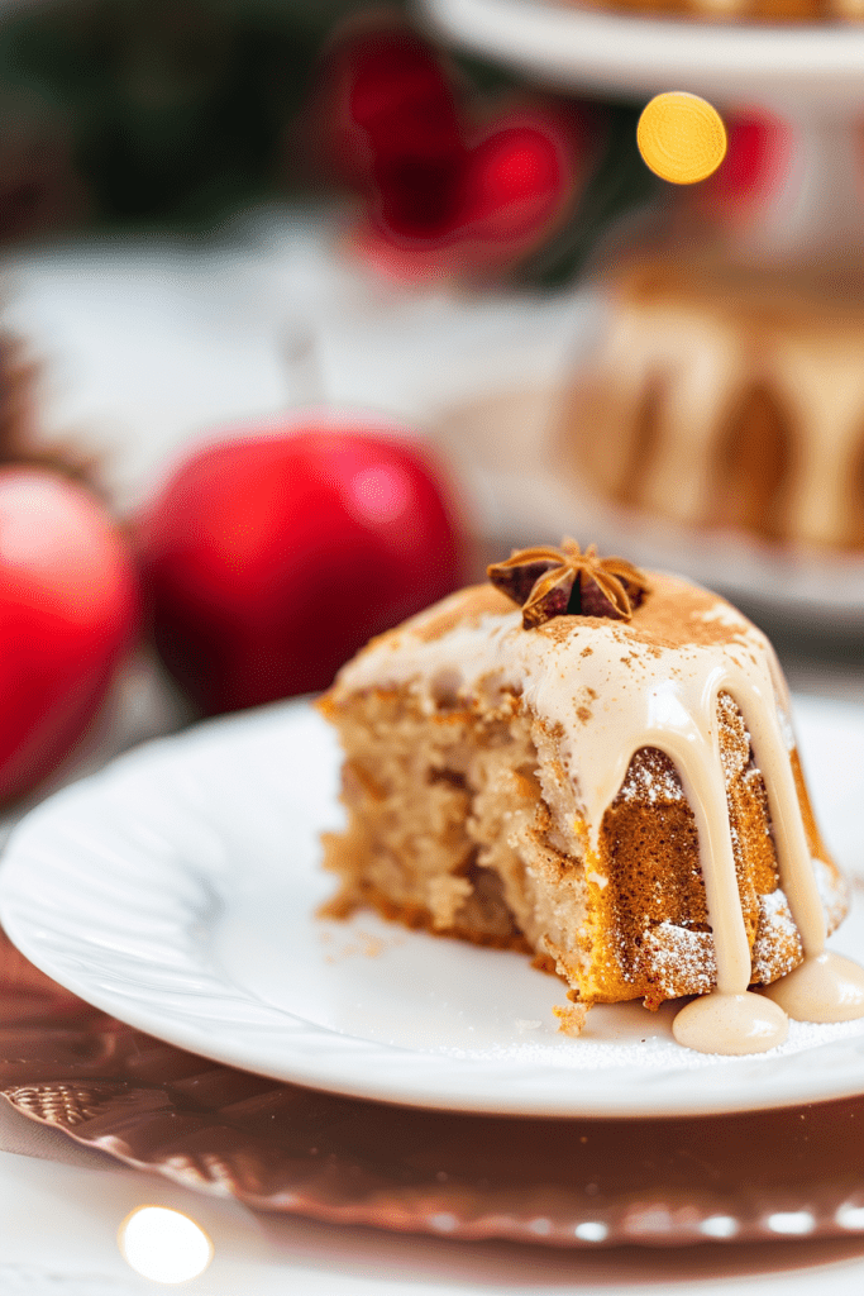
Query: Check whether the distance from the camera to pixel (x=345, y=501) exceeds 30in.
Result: No.
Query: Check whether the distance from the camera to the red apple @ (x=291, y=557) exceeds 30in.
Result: No.
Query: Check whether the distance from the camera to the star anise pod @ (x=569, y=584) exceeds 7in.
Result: Yes.
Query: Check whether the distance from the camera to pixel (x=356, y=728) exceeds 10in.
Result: Yes.
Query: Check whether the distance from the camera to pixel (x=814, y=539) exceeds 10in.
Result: Yes.
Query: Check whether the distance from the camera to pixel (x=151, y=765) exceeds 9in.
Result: Yes.
